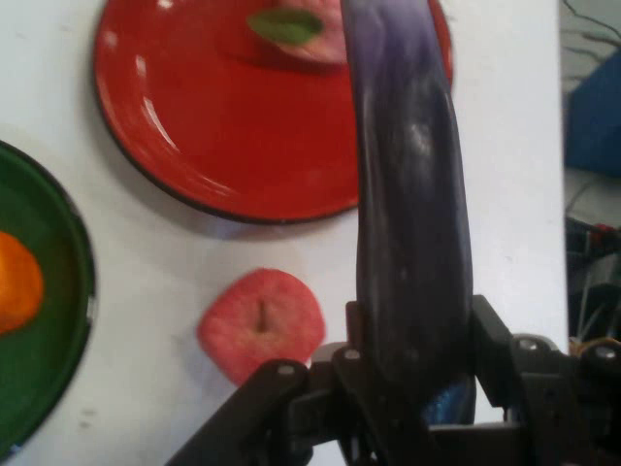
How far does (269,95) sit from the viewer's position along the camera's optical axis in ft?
1.36

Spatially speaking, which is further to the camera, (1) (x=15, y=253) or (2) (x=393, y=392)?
(1) (x=15, y=253)

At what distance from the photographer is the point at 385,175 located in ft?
0.54

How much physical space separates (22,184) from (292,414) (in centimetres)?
31.0

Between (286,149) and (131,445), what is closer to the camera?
(131,445)

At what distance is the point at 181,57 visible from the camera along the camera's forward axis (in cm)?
41.5

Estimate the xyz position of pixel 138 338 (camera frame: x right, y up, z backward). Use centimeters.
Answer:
(-10.8, -6.7, -37.0)

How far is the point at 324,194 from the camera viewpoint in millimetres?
386

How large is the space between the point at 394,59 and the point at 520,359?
0.09m

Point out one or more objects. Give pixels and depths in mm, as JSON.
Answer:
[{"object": "red plate", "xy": [224, 126], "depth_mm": 405}, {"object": "green plate", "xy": [45, 330], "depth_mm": 359}, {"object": "red apple", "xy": [260, 324], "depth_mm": 319}, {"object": "long purple eggplant", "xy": [408, 215], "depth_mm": 163}, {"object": "orange fruit", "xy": [16, 290], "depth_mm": 336}, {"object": "green leaf", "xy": [292, 28], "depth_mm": 419}]

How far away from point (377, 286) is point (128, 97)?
284 mm

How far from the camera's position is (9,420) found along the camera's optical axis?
0.34m

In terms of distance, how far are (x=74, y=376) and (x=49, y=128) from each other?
0.17 metres

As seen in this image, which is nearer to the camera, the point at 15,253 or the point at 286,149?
the point at 15,253

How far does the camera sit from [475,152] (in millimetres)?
430

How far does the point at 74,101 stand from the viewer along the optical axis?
408 mm

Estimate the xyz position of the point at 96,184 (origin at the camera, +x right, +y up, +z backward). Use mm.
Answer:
(-143, 32, -394)

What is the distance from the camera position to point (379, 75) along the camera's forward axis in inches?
6.51
